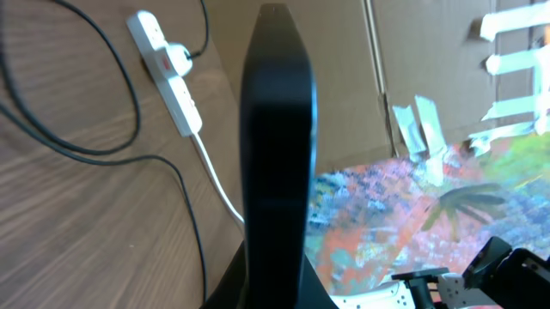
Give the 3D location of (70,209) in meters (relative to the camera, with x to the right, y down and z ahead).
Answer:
(-0.197, 0.053, 0.265)

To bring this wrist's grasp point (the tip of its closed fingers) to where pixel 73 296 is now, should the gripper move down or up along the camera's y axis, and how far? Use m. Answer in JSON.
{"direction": "down", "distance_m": 0.093}

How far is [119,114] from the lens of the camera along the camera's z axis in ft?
1.18

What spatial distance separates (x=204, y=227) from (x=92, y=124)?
0.852 ft

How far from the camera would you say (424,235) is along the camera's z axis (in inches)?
41.51

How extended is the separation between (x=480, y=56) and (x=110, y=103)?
91.7 centimetres

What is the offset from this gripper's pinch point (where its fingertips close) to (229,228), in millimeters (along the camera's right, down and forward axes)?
(-97, 124, 501)

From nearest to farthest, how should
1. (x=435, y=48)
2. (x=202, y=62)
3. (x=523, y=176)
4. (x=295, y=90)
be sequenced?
(x=295, y=90) < (x=202, y=62) < (x=435, y=48) < (x=523, y=176)

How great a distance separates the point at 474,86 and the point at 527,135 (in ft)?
0.81

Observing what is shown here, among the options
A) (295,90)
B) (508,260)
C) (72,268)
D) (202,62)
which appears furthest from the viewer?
(202,62)

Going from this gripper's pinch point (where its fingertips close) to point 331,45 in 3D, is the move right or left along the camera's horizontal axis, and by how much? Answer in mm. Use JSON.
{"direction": "right", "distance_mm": 159}

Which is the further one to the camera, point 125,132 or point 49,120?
point 125,132

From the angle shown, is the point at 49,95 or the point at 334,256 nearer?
the point at 49,95

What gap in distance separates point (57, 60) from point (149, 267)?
257mm

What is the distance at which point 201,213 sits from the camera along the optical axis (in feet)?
1.64

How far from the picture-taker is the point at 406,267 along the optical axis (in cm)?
112.8

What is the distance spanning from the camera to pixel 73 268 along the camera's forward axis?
0.831 feet

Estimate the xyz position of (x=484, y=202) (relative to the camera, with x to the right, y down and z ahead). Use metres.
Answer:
(0.730, 0.165, 0.968)

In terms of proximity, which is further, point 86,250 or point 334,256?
point 334,256

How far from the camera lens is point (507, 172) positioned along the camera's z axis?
915 millimetres

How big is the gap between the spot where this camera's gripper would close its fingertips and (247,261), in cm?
3.9

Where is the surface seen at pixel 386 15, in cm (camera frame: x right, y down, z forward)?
(30.0, -38.1, 75.3)

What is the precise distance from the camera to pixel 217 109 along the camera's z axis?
702mm

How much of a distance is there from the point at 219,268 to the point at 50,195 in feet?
1.08

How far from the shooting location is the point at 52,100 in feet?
0.90

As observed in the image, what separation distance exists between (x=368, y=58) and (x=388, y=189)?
45.5 cm

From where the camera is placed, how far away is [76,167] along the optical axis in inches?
11.08
